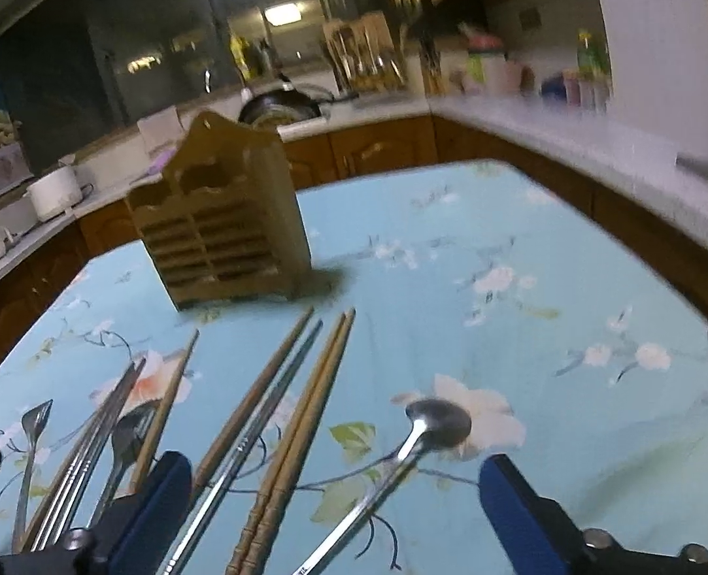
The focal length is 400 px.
Work out how far the spoon at pixel (365, 495) is from the camera's viewpoint. (in centimeters)
Answer:
roughly 17.4 cm
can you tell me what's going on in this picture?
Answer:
a gripper is reaching over a table with a light blue floral cover, where chopsticks, spoons and other cutlery are laid out in front of a brown slatted holder, with a kitchen counter behind.
what is distance of pixel (369, 157) to the camera
(in centimeters)
Answer:
roughly 134.6 cm
Pixel (108, 67) — depth? (in centimeters)
Answer:
roughly 165.1 cm
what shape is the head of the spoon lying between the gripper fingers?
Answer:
rounded oval
How far does pixel (70, 497) lie from the point of view of this shot? (in centimeters)
Answer:
roughly 19.4 cm
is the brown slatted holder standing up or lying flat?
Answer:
it's standing upright on the table.
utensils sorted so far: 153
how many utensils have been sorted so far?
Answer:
153 utensils have been sorted so far.
